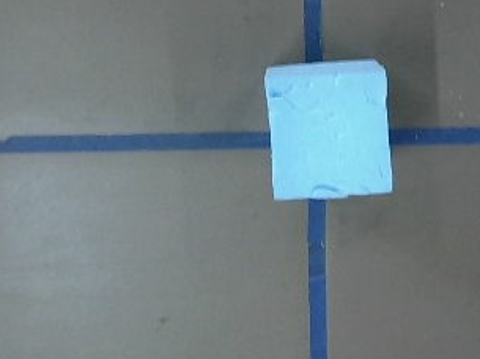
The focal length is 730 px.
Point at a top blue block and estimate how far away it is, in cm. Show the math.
Location: (326, 104)
Endpoints: (271, 134), (388, 126)
Apparent size = √((388 − 271)² + (134 − 126)²) = 117 px
True size ≈ 5.6 cm
Distance = focal length × true size ÷ apparent size = 730 × 5.6 ÷ 117 = 34.9 cm
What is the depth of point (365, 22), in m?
0.40
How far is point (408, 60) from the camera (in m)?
0.41
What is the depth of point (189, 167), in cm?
42.0
